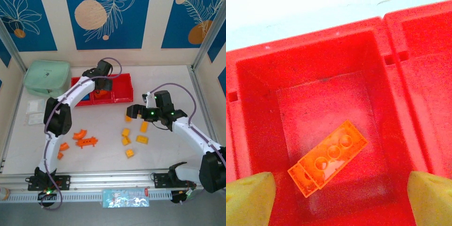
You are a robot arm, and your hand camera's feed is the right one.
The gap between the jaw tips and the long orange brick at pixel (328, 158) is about 8 centimeters.
